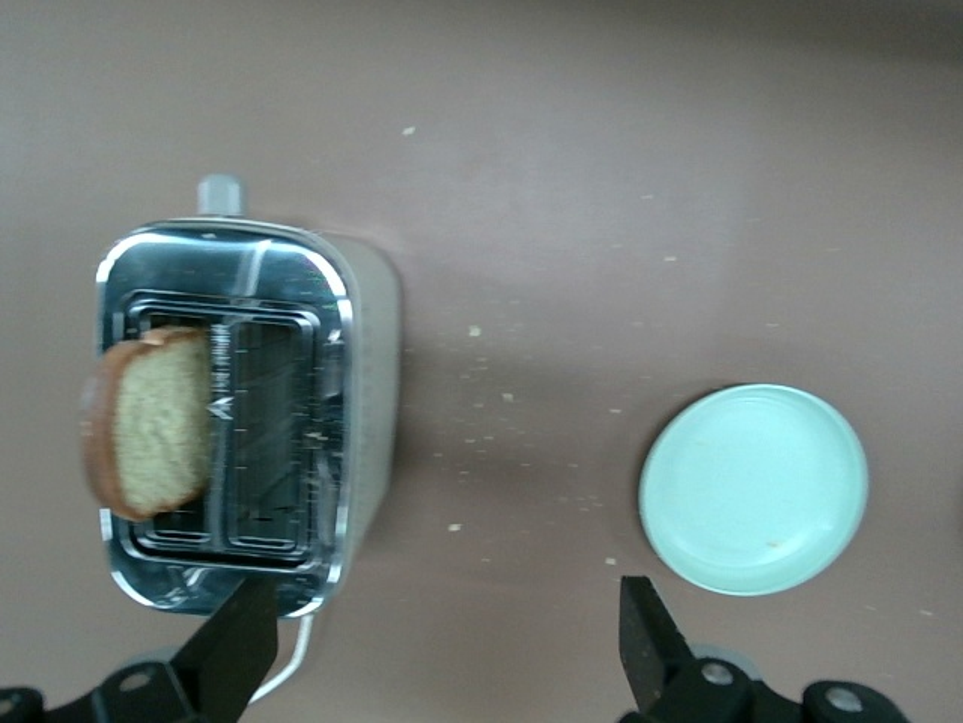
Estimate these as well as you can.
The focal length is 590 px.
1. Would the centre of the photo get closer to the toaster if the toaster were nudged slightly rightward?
Yes
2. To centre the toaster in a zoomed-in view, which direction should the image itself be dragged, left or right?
Right
